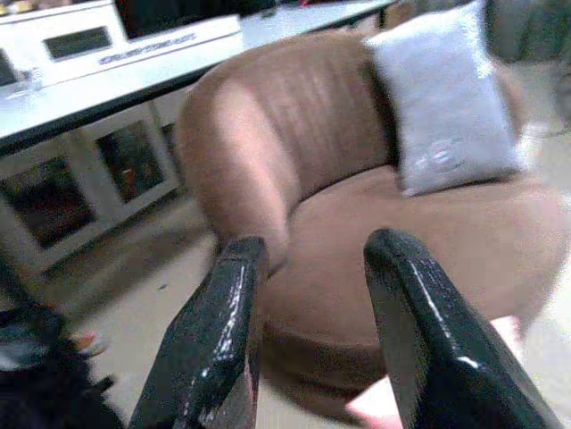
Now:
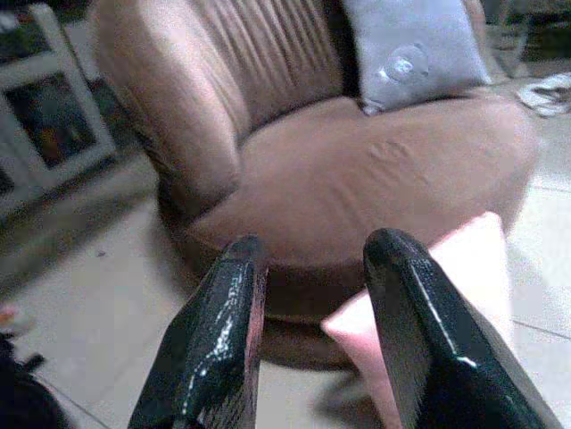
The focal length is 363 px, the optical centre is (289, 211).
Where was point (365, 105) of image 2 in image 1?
[404, 188]
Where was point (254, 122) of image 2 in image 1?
[304, 193]
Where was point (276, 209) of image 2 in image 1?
[317, 290]
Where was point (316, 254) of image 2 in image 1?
[348, 336]
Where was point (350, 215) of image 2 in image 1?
hidden
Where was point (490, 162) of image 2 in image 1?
[514, 260]
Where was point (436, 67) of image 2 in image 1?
[472, 158]
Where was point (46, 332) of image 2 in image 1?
[117, 355]
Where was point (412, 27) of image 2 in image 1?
[452, 121]
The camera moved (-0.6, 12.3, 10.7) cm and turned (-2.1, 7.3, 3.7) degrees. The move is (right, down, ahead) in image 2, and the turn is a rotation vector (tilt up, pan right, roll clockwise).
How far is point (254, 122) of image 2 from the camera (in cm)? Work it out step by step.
In image 1: (304, 193)
Lens distortion: small
Without the rotation = (304, 193) rotated by (2.1, -7.3, -3.7) degrees = (256, 180)
Parallax in y = 180 - 122 = 58 px
Pixels from centre = 180 - 211 = -31 px
Depth = (focal length × move down - pixels from centre × move ahead) / parallax = (363 × 12.3 - (-31) × 10.7) / 58 = (4464.9 - (-331.7)) / 58 = 4796.6 / 58 = 82.7 cm
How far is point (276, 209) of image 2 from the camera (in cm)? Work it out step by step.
In image 1: (317, 290)
Lens distortion: small
Without the rotation = (317, 290) rotated by (2.1, -7.3, -3.7) degrees = (275, 276)
Parallax in y = 276 - 209 = 67 px
Pixels from centre = 276 - 211 = 65 px
Depth = (focal length × move down - pixels from centre × move ahead) / parallax = (363 × 12.3 - 65 × 10.7) / 67 = (4464.9 - 695.5) / 67 = 3769.4 / 67 = 56.3 cm
